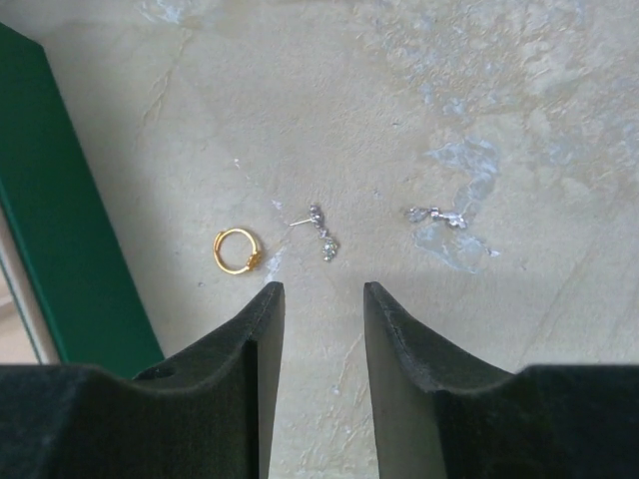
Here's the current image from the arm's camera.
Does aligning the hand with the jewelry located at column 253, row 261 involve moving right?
no

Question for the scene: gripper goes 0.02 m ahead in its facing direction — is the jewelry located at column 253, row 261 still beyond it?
yes

